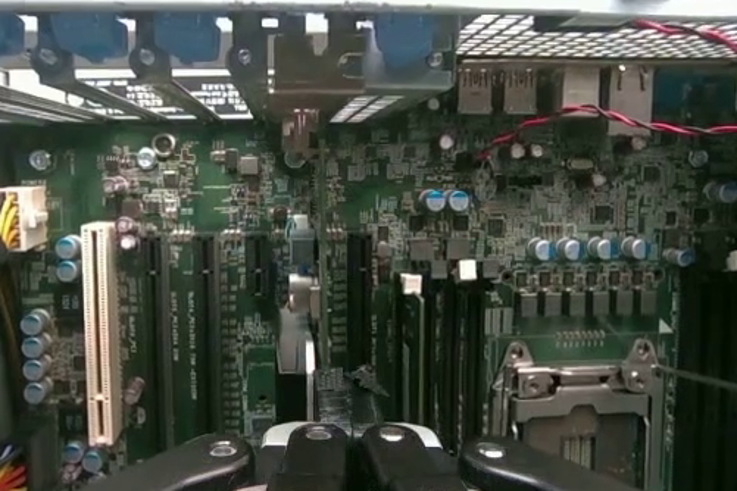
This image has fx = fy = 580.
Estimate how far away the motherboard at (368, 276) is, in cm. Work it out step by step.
Physical span ≈ 27.2 cm
Edges: (22, 273), (678, 279)
Span in pixels = √((678 - 22)² + (279 - 273)²) = 656 px
Depth = focal length × physical span / span in pixels = 580 × 27.2 / 656 = 24.0 cm
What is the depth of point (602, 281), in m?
0.243
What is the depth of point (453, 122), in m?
0.232
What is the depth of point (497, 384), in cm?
24.2
